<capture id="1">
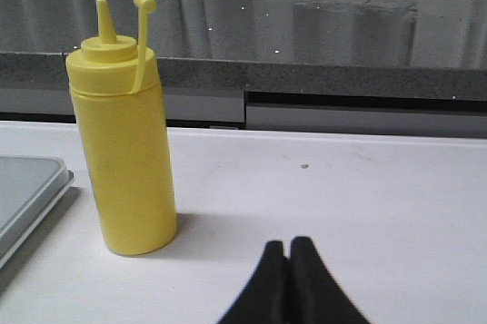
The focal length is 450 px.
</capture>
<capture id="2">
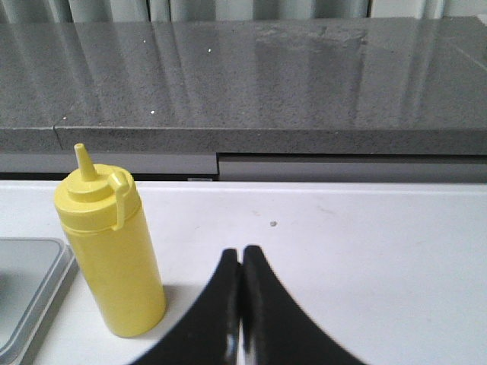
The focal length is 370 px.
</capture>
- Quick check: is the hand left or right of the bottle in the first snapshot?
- right
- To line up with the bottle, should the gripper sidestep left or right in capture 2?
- left
